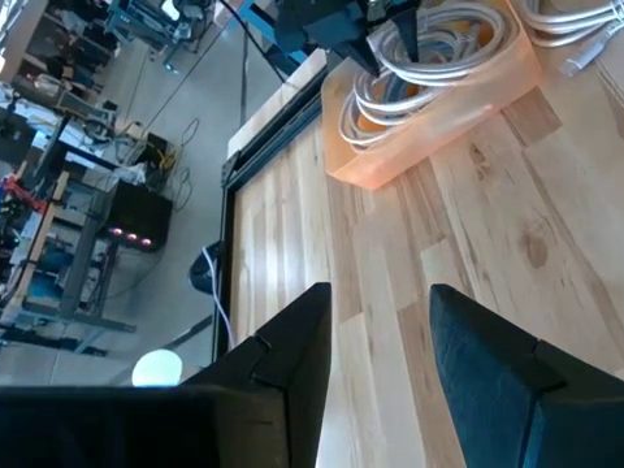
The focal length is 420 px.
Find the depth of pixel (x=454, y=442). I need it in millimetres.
338 mm

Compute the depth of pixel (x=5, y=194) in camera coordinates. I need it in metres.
3.733 m

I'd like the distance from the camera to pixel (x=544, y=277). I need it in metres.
0.330 m

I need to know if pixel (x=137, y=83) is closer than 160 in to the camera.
no

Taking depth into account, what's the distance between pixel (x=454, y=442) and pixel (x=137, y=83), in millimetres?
6178 mm

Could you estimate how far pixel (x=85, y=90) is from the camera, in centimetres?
519.9 cm

